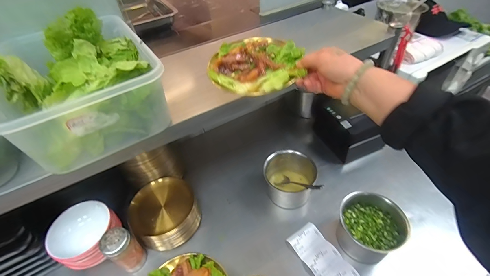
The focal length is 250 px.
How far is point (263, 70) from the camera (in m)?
0.41
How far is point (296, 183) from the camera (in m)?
0.60
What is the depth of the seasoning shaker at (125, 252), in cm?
56.1
